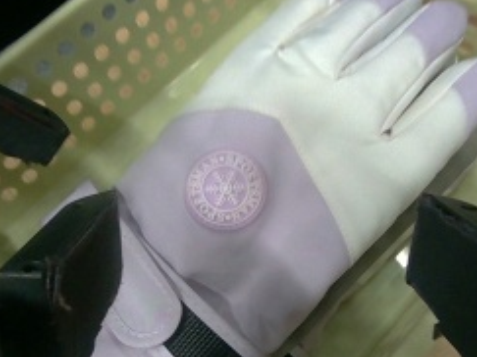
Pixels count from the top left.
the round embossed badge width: 28 millimetres
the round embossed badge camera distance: 154 millimetres
